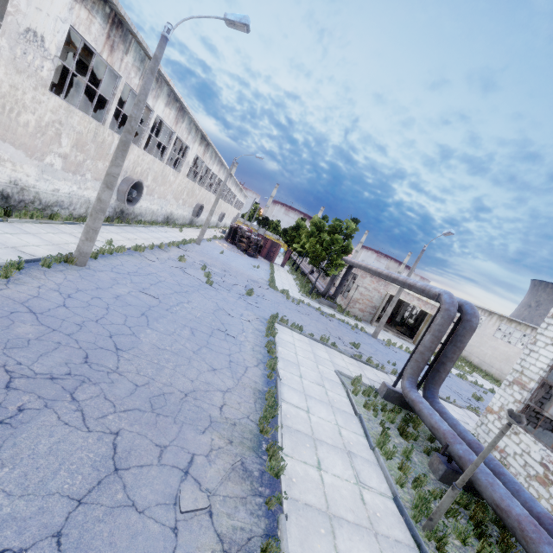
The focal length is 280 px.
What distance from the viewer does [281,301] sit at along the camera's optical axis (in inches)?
819

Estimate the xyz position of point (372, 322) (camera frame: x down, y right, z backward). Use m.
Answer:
(4.87, 10.15, -29.14)

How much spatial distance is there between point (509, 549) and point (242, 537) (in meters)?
6.75

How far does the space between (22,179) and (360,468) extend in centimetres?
1631

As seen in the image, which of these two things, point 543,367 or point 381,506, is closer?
point 381,506

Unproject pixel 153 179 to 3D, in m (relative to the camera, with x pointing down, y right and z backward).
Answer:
(-7.86, -9.95, -22.34)

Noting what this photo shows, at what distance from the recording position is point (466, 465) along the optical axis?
7512 millimetres

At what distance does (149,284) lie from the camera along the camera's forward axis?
11867 millimetres

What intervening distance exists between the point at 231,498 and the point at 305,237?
129ft

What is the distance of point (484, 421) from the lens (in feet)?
39.7

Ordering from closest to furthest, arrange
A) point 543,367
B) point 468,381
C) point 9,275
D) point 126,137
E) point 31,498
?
1. point 31,498
2. point 9,275
3. point 126,137
4. point 543,367
5. point 468,381

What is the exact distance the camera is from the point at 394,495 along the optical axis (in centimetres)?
659

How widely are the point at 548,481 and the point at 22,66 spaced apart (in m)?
23.3

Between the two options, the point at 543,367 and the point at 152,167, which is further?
the point at 152,167

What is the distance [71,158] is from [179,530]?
52.7 ft

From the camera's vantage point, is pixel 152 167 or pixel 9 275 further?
pixel 152 167

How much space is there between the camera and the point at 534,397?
10.9 m

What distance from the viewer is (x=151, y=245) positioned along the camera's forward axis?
56.7ft

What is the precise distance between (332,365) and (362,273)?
62.0 feet

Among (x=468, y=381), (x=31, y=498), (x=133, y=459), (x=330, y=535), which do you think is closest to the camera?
(x=31, y=498)

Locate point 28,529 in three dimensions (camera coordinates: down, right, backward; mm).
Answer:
(2958, -2908, -3236)

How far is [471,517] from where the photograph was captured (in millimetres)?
7039

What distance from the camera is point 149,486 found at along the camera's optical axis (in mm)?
4293
